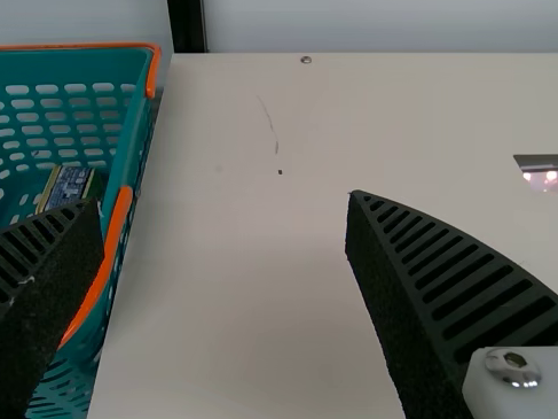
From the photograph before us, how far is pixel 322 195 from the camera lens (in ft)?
1.335

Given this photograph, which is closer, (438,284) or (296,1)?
(438,284)

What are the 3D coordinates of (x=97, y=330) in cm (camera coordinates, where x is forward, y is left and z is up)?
(28.8, 11.9, -7.9)

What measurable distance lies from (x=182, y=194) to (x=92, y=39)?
0.341m

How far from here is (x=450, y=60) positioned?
0.579 metres

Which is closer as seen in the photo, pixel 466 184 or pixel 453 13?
pixel 466 184

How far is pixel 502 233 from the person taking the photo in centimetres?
38.5

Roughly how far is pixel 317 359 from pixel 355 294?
60 millimetres

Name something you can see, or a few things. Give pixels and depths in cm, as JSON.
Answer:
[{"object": "teal basket", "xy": [28, 53], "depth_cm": 49.0}]

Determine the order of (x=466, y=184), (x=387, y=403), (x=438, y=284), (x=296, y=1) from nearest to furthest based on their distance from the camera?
(x=438, y=284) → (x=387, y=403) → (x=466, y=184) → (x=296, y=1)

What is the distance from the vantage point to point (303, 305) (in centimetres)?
33.0

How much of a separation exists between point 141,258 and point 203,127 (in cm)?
17.1

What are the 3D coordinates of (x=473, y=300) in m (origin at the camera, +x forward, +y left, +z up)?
(0.090, -0.038, -0.018)

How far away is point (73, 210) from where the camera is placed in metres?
0.116

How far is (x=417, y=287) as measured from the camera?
0.097 meters

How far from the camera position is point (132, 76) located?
50.3 centimetres

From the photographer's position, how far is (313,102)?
50.2cm

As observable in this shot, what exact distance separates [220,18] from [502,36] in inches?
15.16
